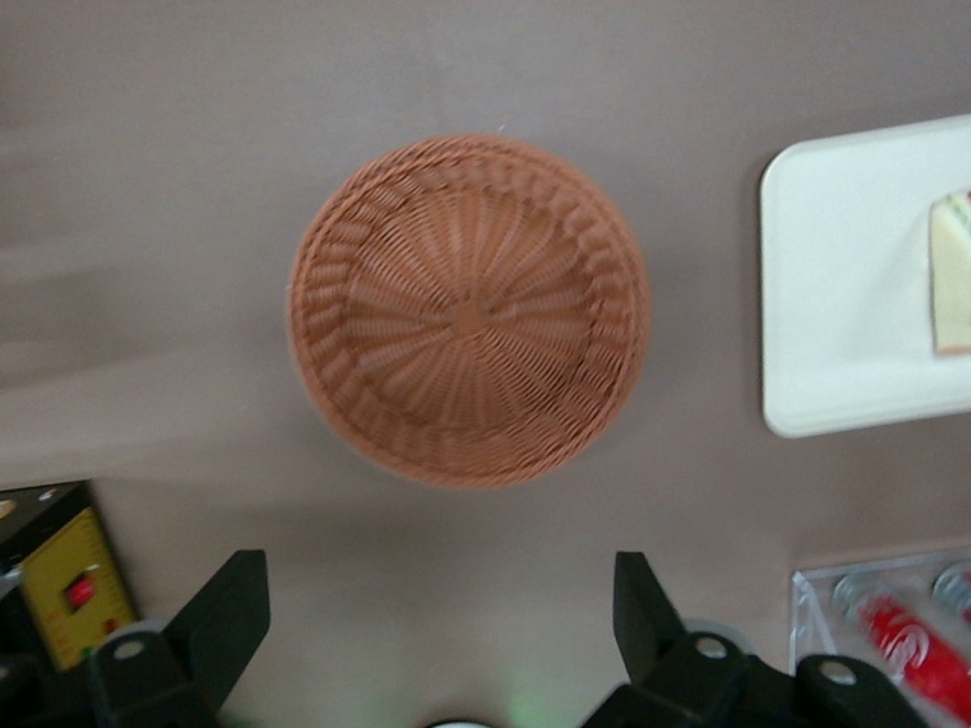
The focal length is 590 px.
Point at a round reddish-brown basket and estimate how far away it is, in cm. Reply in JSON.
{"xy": [471, 294], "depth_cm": 50.9}
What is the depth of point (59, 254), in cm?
50.6
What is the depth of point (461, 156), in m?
0.435
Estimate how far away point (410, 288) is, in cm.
50.7
